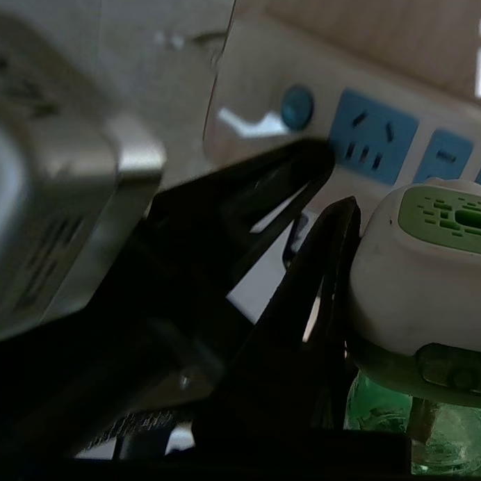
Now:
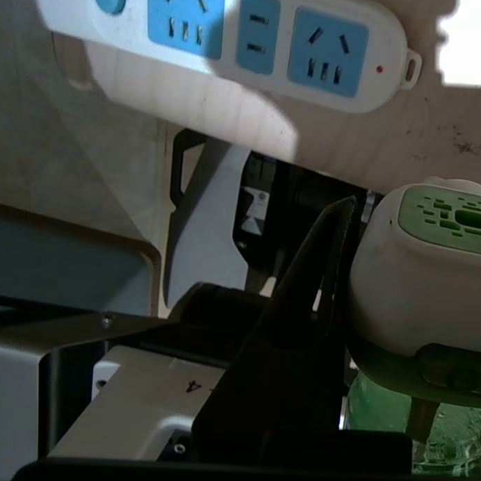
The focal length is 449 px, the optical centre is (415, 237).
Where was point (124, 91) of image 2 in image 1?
hidden
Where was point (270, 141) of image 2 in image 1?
hidden
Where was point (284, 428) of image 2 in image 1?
on the gripper
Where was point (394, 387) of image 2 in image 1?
on the gripper
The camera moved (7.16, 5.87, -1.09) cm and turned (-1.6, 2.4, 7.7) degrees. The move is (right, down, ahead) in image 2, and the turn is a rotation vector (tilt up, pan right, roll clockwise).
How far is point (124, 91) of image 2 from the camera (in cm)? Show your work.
In image 1: hidden, so can't triangulate
Depth by eye ~ 25.2 cm
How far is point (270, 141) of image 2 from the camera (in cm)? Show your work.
In image 1: hidden, so can't triangulate
Depth by eye ~ 26.8 cm
